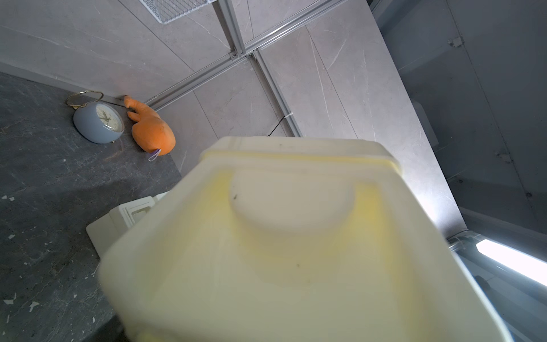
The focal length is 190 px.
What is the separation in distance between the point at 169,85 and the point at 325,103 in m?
0.598

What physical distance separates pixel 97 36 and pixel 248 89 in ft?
1.497

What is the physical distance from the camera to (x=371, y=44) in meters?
0.741

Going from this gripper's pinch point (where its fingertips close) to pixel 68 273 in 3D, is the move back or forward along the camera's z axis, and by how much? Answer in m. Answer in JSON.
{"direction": "forward", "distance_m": 0.196}

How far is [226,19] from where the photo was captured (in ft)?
1.709

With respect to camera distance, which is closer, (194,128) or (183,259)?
(183,259)

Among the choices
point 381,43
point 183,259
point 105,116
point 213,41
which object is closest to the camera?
point 183,259

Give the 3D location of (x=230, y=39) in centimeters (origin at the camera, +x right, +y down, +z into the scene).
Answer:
(-14.3, -38.7, 63.5)

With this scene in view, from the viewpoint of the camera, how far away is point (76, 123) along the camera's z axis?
410 millimetres

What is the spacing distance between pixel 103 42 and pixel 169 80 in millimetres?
264

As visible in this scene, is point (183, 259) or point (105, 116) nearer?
point (183, 259)

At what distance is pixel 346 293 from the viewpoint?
0.076 metres

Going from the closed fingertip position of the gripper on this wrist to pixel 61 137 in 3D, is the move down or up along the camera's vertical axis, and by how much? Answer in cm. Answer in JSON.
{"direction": "up", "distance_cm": 9.8}

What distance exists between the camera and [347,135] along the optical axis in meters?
0.763

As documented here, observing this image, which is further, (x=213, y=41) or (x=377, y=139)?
(x=377, y=139)

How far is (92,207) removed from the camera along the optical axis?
1.217 ft

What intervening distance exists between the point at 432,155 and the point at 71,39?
3.668 feet

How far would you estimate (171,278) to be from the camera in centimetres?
8.3

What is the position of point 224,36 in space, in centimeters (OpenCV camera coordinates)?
(-15.8, -39.1, 62.7)

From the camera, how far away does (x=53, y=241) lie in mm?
292

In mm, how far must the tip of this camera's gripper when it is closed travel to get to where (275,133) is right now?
700

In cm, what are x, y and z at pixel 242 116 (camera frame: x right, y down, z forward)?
(-12.3, -17.9, 77.7)

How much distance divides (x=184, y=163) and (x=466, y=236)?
1145 mm

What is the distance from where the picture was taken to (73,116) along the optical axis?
1.374ft

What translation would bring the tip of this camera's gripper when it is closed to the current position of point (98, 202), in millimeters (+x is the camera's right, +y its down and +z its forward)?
(-353, 23, 291)

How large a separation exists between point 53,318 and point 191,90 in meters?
0.694

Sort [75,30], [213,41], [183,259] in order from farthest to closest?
1. [213,41]
2. [75,30]
3. [183,259]
